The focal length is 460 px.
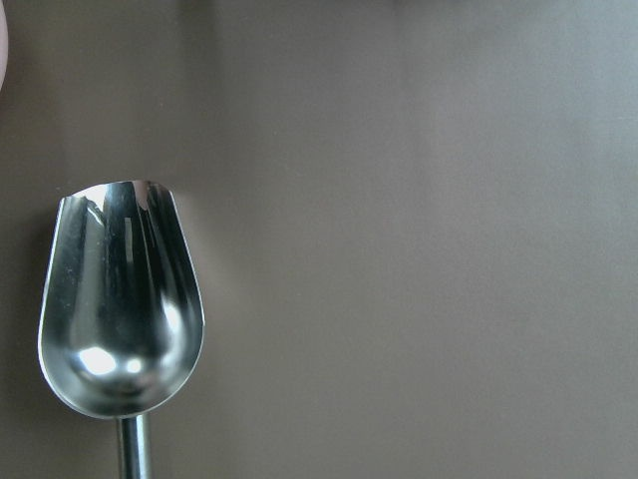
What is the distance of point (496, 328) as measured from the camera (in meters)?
0.338

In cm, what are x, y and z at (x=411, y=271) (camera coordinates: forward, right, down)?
(33.3, 6.6, 2.4)

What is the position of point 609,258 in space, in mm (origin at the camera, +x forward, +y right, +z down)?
(346, 217, 16)

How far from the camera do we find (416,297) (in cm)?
33.3

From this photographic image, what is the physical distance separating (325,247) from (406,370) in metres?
0.106

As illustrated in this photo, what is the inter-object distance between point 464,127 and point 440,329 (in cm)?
14.8

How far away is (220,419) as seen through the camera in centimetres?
32.2

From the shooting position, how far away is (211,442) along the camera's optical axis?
0.321 m

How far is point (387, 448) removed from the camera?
331mm

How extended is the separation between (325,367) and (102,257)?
0.168m

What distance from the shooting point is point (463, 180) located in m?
0.336

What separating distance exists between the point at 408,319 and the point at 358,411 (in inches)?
2.93

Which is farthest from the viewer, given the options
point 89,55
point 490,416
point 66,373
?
point 490,416

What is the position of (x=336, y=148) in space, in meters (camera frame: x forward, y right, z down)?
(0.329, 0.012, -0.064)

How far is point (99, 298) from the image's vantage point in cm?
29.2

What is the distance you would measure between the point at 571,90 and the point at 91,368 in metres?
0.385

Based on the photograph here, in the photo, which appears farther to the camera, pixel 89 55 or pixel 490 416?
pixel 490 416

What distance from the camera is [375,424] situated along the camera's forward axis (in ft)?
1.084

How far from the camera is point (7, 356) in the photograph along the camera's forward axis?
31.0 centimetres

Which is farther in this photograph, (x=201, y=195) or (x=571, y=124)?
(x=571, y=124)

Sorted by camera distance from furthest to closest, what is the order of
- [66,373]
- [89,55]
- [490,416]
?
[490,416], [89,55], [66,373]

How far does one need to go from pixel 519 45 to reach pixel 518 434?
0.942 feet

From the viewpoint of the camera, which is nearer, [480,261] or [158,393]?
[158,393]
